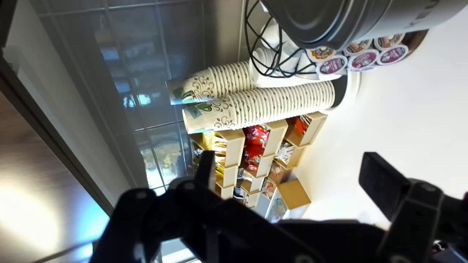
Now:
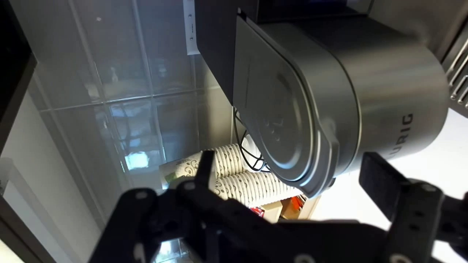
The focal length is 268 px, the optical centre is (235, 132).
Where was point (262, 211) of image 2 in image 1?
[268, 131]
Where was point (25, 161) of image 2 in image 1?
[32, 56]
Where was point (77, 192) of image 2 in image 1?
[86, 108]
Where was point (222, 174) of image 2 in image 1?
[230, 91]
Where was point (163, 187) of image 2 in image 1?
[172, 102]
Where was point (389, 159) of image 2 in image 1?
[420, 19]
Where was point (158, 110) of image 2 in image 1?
[163, 21]
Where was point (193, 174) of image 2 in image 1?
[201, 89]
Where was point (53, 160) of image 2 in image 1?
[59, 69]
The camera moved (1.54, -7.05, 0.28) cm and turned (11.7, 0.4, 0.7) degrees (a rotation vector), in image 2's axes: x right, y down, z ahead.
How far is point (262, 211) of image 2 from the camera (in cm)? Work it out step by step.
Same point in image 1: (268, 131)
Lens distortion: small
With the camera's turn undone = (268, 131) rotated by (-11.7, -0.4, -0.7) degrees = (267, 186)
Disparity in y = 186 - 211 = -25 px
Pixels from centre = 186 - 132 = 54 px
Depth = (focal length * move down - pixels from centre * move ahead) / disparity = (268 * (-7.05) - 54 * 0.28) / (-25) = (-1889.4 - 15.12) / (-25) = -1904.52 / (-25) = 76.2 cm
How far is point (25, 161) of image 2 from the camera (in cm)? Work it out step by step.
Same point in image 1: (32, 56)
Lens distortion: small
With the camera's turn undone = (32, 56) rotated by (-11.7, -0.4, -0.7) degrees = (36, 115)
Disparity in y = 115 - 161 = -46 px
Pixels from centre = 115 - 132 = -17 px
Depth = (focal length * move down - pixels from centre * move ahead) / disparity = (268 * (-7.05) - (-17) * 0.28) / (-46) = (-1889.4 - (-4.76)) / (-46) = -1884.64 / (-46) = 41.0 cm
